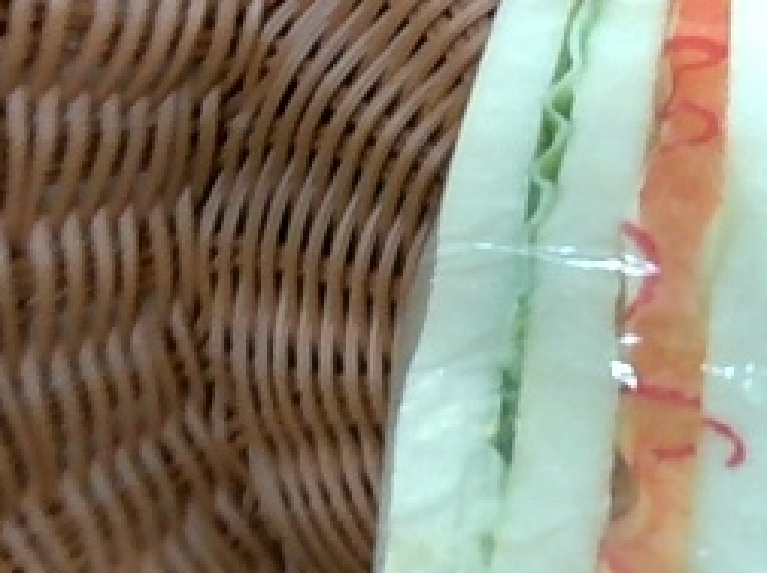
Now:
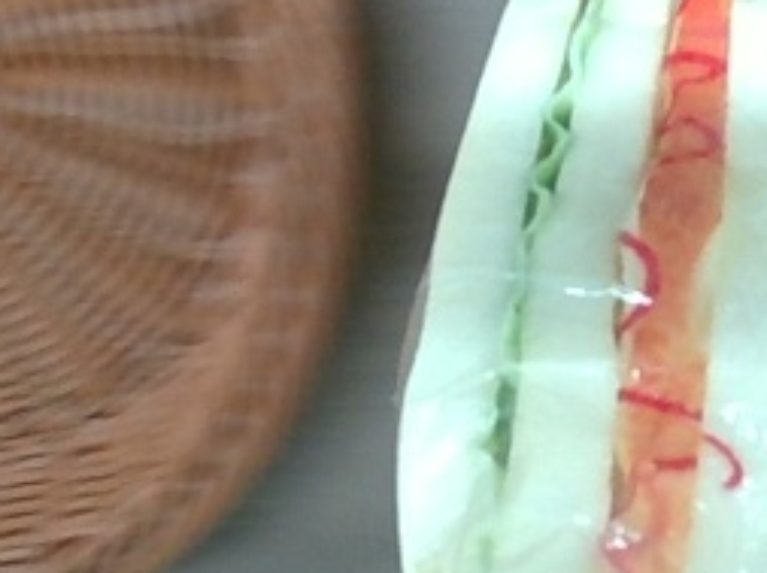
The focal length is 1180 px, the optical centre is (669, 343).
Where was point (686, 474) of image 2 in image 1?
moved
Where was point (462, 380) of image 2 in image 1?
moved
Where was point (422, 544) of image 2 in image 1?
moved
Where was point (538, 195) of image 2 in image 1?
moved
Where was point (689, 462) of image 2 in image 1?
moved
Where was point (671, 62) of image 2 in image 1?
moved
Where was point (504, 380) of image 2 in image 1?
moved
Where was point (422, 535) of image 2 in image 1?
moved
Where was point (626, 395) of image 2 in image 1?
moved
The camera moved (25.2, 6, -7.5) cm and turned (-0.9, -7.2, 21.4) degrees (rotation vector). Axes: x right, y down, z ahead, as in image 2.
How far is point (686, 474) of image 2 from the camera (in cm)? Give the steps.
Match in image 1: it moved, so can't triangulate
Depth ≈ 12.3 cm
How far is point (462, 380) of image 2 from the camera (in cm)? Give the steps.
Match in image 1: it moved, so can't triangulate
Depth ≈ 12.8 cm
